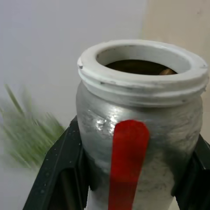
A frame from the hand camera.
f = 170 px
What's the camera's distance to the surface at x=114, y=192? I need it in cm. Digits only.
6.3

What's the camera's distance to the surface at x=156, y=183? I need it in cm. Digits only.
6.1

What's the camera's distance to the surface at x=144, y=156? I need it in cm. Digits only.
5.5

